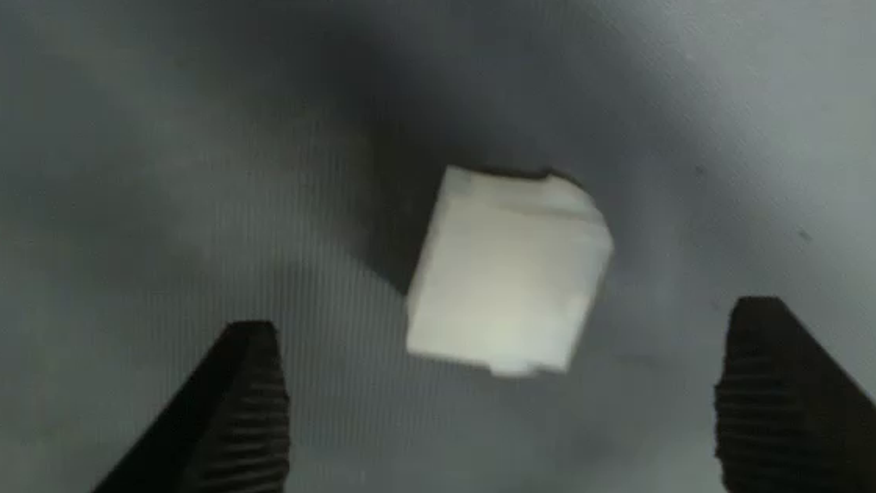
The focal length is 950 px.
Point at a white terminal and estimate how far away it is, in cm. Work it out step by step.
Position in the image: (509, 271)
Opposite edges: (480, 367), (539, 176)
Span in pixels = sqrt((539 - 480)**2 + (367 - 176)**2) = 200 px
Actual span ~ 2.7 cm
Depth = focal length * actual span / span in pixels = 950 * 2.7 / 200 = 12.8 cm
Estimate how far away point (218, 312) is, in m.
0.140
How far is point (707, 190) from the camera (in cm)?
13.3
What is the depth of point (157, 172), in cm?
13.1
